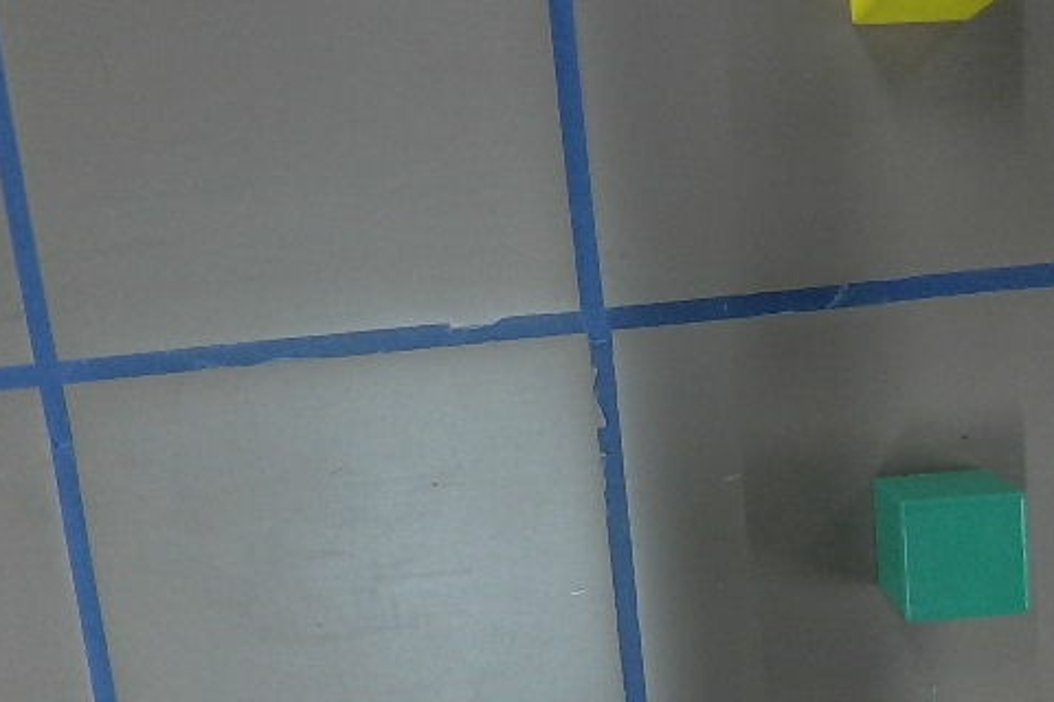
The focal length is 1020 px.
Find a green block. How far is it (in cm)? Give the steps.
Pixel: (954, 536)
Edges: (879, 549), (1024, 542)
Apparent size = sqrt((1024 - 879)**2 + (549 - 542)**2) = 145 px
Physical size ~ 5.7 cm
Distance from the camera = focal length * physical size / apparent size = 1020 * 5.7 / 145 = 40.1 cm
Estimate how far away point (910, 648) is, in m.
0.454
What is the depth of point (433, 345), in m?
0.437
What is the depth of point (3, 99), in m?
0.424
